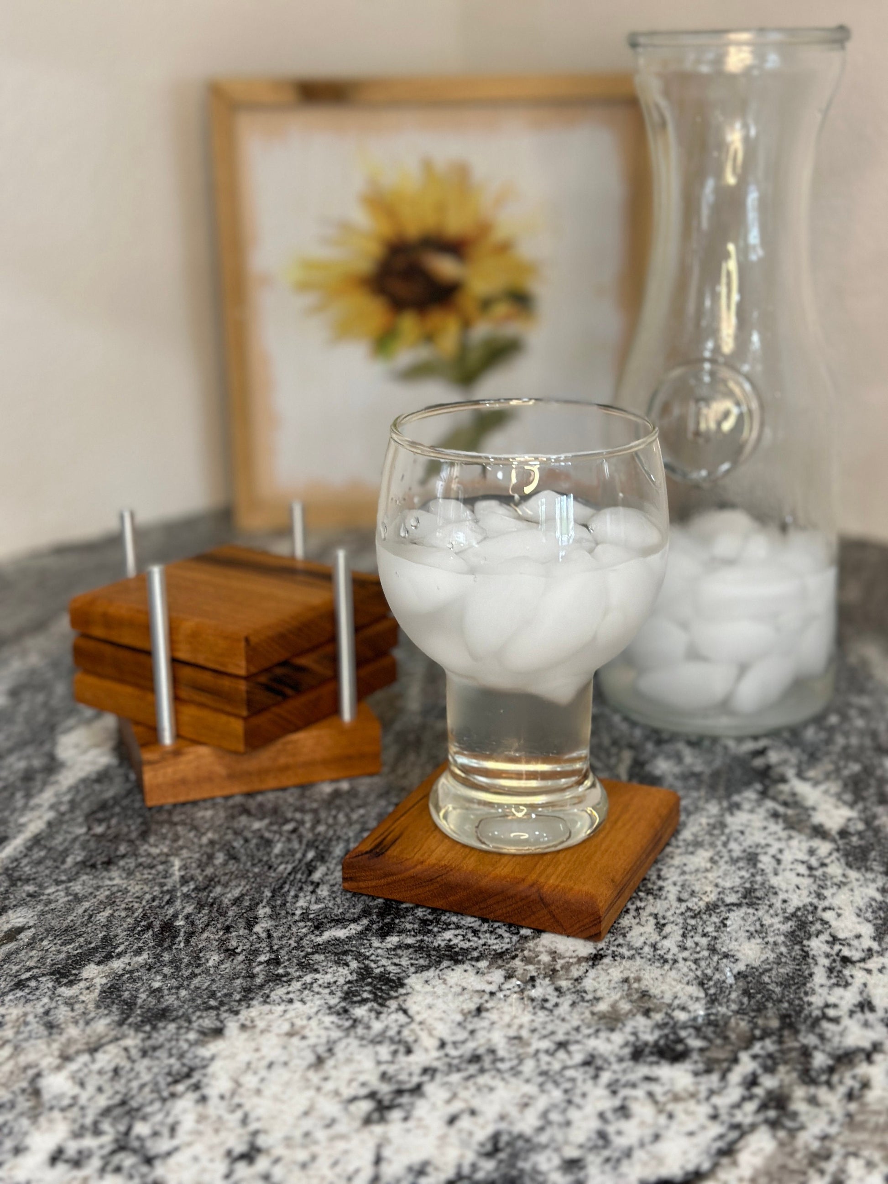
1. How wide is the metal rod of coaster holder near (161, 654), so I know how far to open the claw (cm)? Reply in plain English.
Edge to edge, the metal rod of coaster holder near (161, 654) spans 0.7 centimeters.
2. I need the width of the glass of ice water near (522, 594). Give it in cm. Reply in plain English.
Side to side, the width of the glass of ice water near (522, 594) is about 9.0 centimeters.
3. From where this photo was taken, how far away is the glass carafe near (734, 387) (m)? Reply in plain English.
The depth of the glass carafe near (734, 387) is 0.743 meters.
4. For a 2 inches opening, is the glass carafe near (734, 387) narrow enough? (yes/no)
no
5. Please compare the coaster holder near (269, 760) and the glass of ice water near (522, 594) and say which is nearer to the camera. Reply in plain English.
When the coaster holder near (269, 760) and the glass of ice water near (522, 594) are compared by distance to the camera, the closer is the glass of ice water.
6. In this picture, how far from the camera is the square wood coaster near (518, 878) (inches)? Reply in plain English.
The camera sees the square wood coaster near (518, 878) at a depth of 24.5 inches.
